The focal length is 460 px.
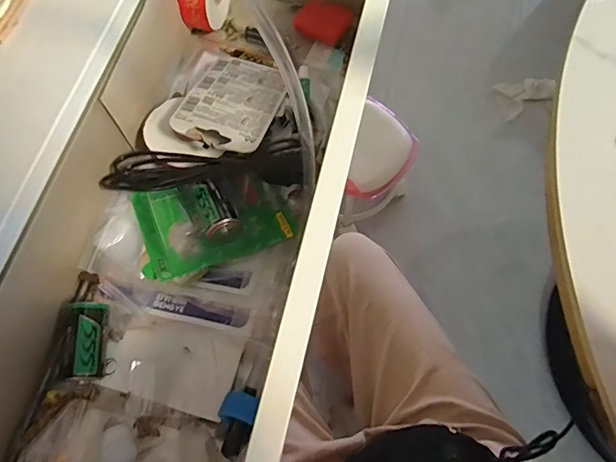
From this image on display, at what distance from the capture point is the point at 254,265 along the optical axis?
0.388 meters

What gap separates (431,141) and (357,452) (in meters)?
0.970

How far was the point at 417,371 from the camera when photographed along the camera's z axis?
1.929 ft

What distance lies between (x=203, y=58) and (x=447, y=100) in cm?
104.3

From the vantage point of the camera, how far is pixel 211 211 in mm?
375

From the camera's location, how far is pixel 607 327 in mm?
395

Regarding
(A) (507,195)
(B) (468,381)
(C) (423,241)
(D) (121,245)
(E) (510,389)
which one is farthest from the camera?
(A) (507,195)

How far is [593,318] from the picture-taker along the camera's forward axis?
39.9 centimetres

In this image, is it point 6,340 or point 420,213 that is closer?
point 6,340

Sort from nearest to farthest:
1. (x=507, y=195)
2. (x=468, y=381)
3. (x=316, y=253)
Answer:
1. (x=316, y=253)
2. (x=468, y=381)
3. (x=507, y=195)

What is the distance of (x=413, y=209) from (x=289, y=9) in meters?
0.822

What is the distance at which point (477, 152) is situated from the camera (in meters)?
1.363

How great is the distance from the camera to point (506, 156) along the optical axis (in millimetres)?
1365

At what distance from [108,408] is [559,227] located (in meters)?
0.426

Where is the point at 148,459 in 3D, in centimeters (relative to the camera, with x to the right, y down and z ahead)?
(-11.7, 16.7, 33.5)

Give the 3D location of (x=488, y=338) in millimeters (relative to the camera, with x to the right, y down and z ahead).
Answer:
(439, 261, 1112)

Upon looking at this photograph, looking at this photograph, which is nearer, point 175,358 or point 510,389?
point 175,358

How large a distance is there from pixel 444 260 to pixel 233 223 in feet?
3.050

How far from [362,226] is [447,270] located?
250 millimetres

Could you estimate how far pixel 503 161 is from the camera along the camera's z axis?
1.361 m

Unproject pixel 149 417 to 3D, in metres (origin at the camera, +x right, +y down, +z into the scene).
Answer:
(-0.121, 0.143, 0.350)

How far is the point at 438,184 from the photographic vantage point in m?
1.306
